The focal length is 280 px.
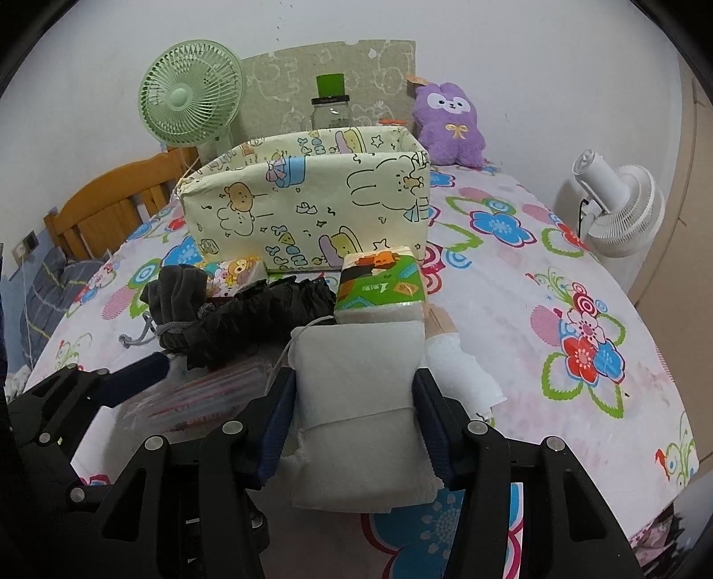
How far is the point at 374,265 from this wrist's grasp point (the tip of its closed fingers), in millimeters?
87

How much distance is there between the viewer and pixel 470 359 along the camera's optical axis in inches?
5.51

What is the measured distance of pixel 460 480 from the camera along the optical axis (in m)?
0.06

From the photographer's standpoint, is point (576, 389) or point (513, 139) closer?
point (576, 389)

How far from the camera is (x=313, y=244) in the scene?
20.5 cm

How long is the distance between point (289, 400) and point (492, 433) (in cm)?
7.2

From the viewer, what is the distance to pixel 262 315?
0.504 ft

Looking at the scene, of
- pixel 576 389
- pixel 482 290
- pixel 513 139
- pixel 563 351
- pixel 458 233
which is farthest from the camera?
pixel 513 139

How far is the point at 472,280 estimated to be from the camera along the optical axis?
0.21 meters

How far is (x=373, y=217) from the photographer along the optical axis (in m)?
0.19

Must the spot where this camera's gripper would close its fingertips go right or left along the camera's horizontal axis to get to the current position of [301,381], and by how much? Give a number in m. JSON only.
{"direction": "left", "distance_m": 0.023}

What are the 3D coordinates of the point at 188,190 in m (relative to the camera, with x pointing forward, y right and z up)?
(0.165, -0.123, 0.085)

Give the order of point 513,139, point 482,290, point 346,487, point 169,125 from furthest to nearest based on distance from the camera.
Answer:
point 513,139, point 169,125, point 482,290, point 346,487

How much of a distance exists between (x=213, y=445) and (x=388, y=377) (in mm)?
68

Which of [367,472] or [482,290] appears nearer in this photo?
[367,472]

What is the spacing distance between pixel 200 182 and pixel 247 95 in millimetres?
522

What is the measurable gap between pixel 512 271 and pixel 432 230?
93mm

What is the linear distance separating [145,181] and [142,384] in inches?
29.80

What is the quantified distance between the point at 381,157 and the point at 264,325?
127mm

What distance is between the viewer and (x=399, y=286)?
159mm

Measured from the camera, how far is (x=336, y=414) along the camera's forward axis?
0.312 feet

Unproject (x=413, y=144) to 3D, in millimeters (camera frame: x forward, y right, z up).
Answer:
(182, 45, 123)

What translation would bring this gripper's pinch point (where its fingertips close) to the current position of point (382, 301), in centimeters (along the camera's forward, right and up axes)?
(2.4, 1.4, 3.9)

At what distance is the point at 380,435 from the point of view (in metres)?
0.09

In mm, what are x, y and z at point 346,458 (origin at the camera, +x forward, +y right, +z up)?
(86, -3, -54)

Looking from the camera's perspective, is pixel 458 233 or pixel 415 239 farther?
pixel 458 233

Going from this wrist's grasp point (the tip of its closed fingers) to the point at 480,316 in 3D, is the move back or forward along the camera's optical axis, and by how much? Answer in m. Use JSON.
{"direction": "forward", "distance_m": 0.051}
